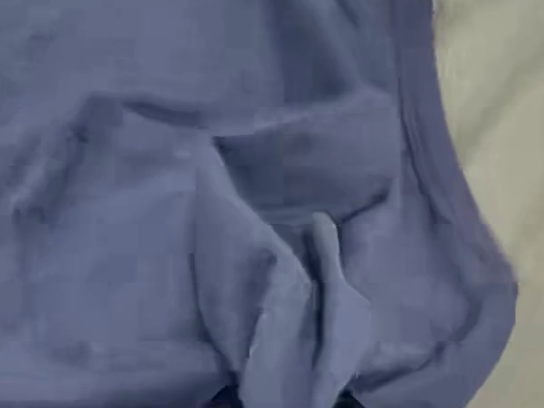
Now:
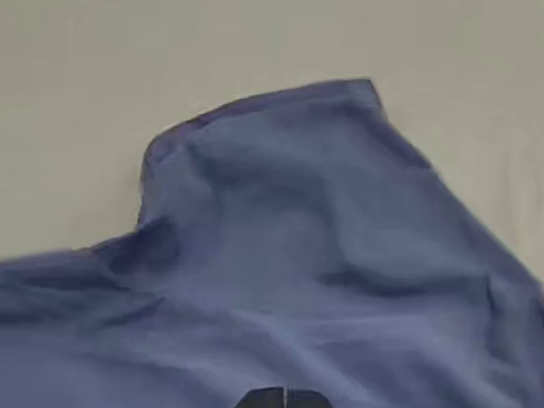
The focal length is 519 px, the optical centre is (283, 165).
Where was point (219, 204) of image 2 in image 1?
out of view
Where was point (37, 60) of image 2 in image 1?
out of view
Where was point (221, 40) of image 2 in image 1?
out of view
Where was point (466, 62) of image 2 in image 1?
out of view
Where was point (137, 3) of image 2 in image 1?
out of view
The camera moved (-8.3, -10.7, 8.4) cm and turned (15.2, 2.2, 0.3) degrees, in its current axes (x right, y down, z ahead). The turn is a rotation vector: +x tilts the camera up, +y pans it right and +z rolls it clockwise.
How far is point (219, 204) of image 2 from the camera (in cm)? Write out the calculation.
Match in image 1: out of view, so can't triangulate
Estimated depth ≈ 28.5 cm
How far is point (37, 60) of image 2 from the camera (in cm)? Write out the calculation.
Match in image 1: out of view, so can't triangulate
Estimated depth ≈ 42.1 cm
